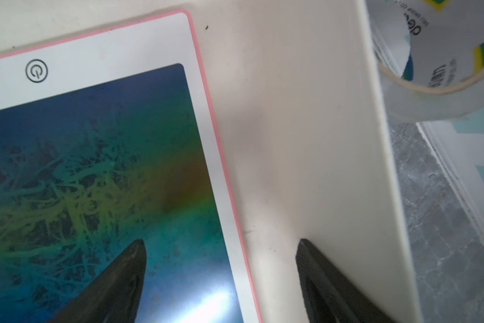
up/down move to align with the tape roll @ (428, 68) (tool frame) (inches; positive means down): -2.9
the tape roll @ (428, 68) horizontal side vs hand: right
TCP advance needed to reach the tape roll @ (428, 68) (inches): 2.4
